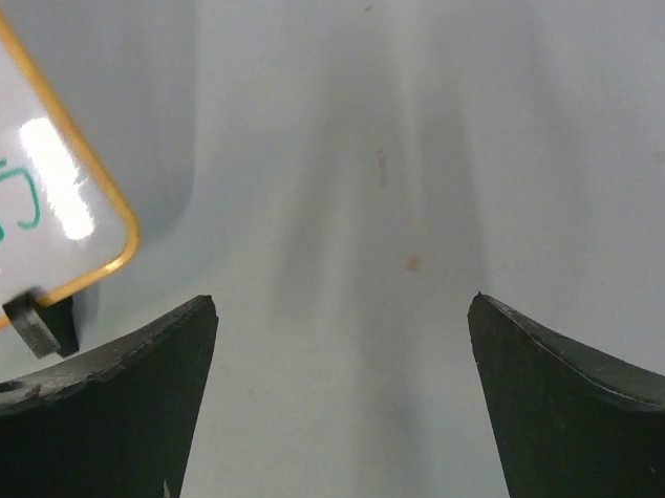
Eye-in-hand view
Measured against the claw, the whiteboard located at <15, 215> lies left.
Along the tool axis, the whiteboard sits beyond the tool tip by 5.8 cm.
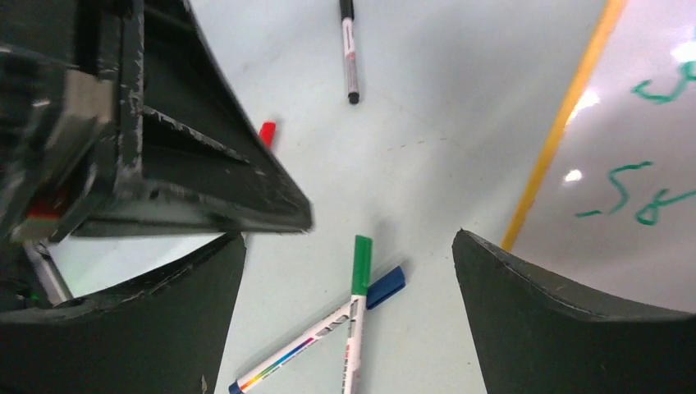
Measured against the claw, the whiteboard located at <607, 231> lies right.
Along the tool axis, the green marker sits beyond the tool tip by 5.1 cm.
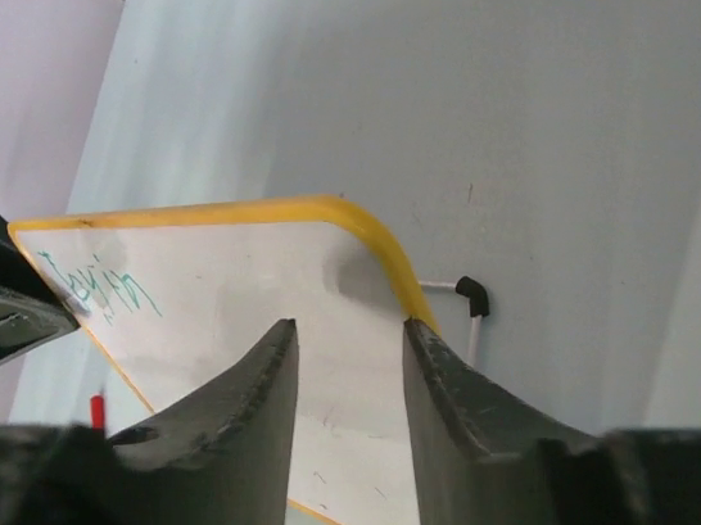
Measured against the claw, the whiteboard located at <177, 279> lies left.
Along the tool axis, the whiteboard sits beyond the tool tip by 5.5 cm.
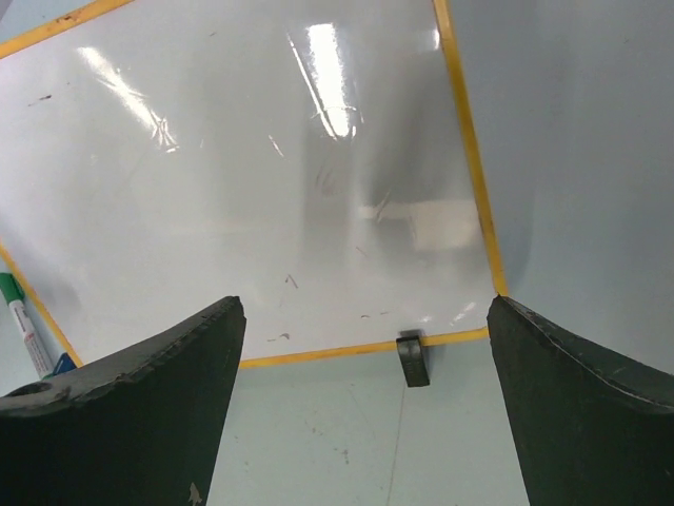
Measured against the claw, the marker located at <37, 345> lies left.
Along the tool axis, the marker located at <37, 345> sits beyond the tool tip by 9.9 cm.
